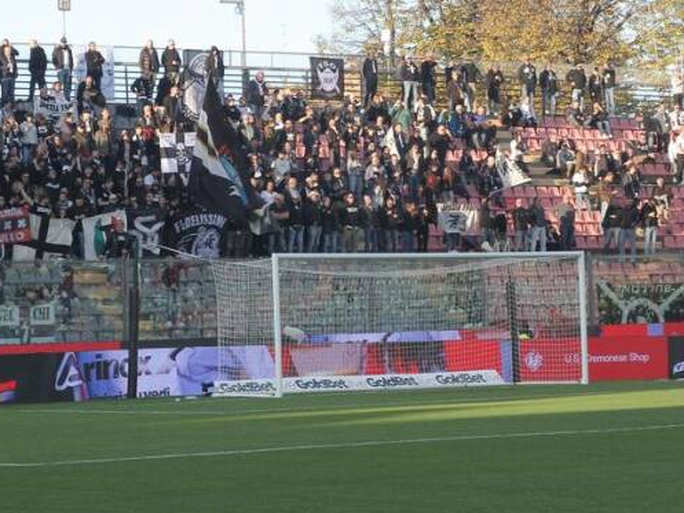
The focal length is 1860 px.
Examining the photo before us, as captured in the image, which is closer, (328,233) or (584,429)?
(584,429)

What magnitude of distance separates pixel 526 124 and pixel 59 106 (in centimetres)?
1455

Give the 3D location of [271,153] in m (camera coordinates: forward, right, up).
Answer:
(42.90, -1.62, 2.38)

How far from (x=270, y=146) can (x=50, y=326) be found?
10923 millimetres

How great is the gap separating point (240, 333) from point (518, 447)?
17068mm

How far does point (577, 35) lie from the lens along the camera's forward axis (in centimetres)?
7893

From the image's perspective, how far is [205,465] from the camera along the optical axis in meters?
16.3

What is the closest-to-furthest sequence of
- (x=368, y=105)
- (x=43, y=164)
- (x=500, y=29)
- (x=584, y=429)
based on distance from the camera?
(x=584, y=429) → (x=43, y=164) → (x=368, y=105) → (x=500, y=29)

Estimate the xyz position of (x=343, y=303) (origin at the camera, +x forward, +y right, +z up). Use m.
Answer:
(35.33, 0.02, -0.88)

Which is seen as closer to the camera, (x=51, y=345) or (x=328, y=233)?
(x=51, y=345)

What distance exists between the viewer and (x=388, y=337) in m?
35.3

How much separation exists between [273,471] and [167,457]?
2.21 m

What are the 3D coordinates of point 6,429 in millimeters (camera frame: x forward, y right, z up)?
(23208, -4211, -2180)

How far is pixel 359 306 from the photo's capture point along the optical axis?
1398 inches

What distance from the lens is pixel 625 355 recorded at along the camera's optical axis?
37.9 meters

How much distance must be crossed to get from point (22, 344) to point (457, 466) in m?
19.1

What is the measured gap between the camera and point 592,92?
55.0m

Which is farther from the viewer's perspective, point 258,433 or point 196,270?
point 196,270

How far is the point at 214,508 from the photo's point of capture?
1260cm

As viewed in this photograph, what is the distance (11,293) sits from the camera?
3319 centimetres

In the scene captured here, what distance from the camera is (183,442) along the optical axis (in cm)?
1968

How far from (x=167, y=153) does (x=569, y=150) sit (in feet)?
46.9

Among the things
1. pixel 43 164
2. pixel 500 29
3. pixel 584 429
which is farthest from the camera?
pixel 500 29
